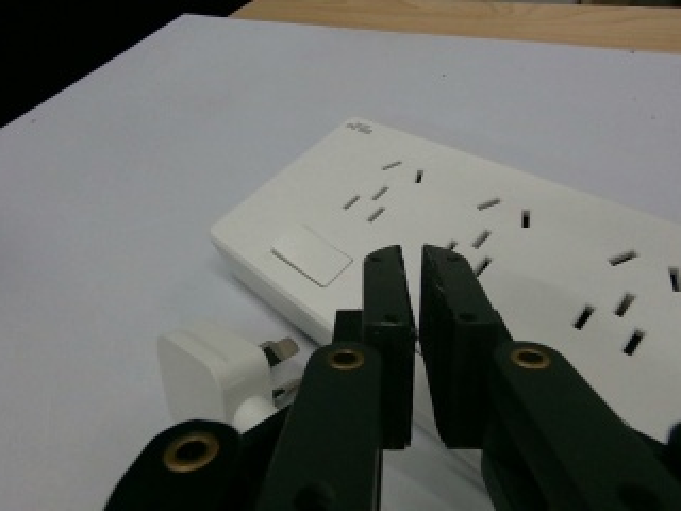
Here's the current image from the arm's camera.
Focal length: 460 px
Guess how far the spot at pixel [235, 169] is from the lens. Give it in cm.
25.4 cm.
Between the spot at pixel [54, 254] and the spot at pixel [471, 294], what's closest to the camera?
The spot at pixel [471, 294].
Quick one: depth of the spot at pixel [118, 292]? Give it in cm.
21.2 cm.
the depth at the spot at pixel [181, 290]? Give it in cm.
20.1 cm.
What depth would a depth sensor at the camera report for the spot at pixel [113, 265]? Give it in cm.
22.6 cm.
